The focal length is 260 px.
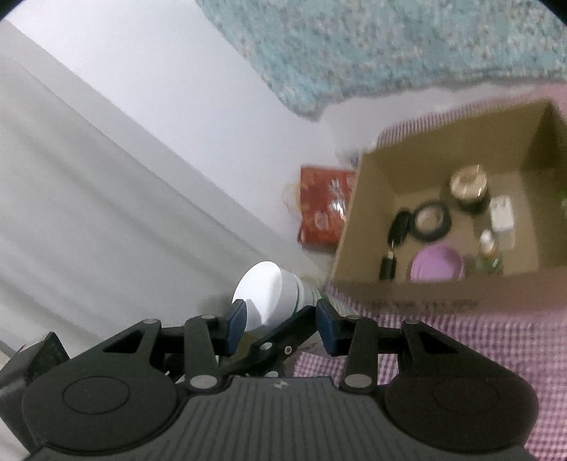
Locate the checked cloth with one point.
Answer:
(460, 336)

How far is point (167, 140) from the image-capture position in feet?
2.361

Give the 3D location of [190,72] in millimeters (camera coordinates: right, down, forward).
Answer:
(-319, -594, 756)

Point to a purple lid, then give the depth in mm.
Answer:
(437, 267), 295 mm

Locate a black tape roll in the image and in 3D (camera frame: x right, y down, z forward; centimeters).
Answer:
[430,220], at (21.4, -3.1, 33.8)

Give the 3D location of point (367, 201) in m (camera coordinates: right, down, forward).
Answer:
(0.113, -0.052, 0.333)

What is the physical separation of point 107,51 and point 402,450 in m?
1.017

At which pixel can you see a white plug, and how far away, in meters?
(501, 212), 0.221 meters

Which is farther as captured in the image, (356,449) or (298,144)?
(298,144)

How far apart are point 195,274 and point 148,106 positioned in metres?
0.720

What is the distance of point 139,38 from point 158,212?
70.4 centimetres

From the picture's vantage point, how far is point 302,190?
915mm

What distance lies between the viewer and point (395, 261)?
1.123 ft

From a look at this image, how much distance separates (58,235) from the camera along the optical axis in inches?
28.23

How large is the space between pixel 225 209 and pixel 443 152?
30.93 inches

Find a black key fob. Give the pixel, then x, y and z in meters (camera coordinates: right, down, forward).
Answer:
[395,241], at (0.167, -0.001, 0.363)

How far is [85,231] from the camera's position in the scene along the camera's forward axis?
2.634 feet

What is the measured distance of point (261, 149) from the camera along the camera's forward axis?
935 mm

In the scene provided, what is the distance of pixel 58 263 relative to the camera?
71.5 centimetres

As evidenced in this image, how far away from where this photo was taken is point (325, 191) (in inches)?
35.46

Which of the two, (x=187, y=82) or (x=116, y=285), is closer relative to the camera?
(x=187, y=82)

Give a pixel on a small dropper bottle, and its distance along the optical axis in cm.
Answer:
(488,254), 19.6 cm

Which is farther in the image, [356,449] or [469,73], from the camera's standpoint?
[469,73]
